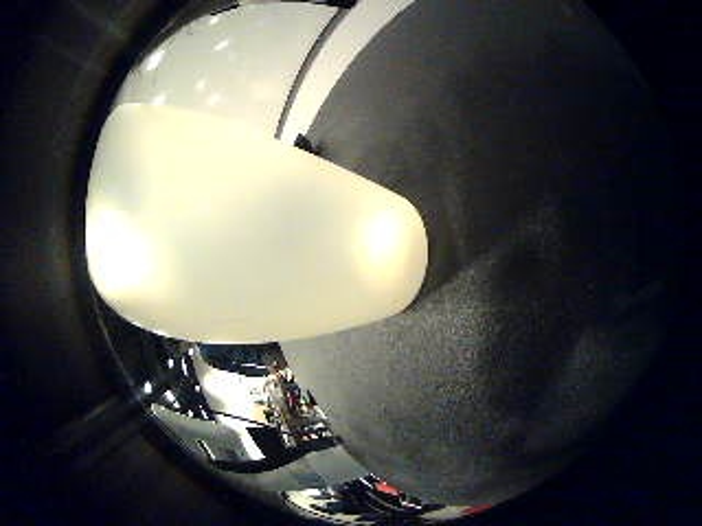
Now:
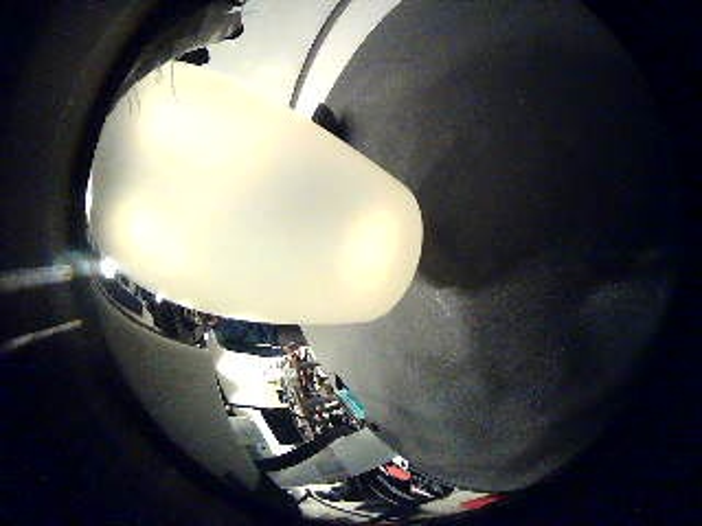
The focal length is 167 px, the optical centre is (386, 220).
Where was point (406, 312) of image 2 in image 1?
[353, 341]
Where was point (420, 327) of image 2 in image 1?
[362, 356]
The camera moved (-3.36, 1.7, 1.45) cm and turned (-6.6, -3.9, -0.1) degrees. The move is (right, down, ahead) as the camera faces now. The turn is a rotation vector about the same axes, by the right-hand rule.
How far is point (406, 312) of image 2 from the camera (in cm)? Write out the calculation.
In image 1: (353, 341)
Lens distortion: too large to triangulate
Depth by eye ≈ 11.2 cm
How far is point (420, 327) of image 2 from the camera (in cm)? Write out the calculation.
In image 1: (362, 356)
Lens distortion: too large to triangulate
Depth by eye ≈ 10.0 cm
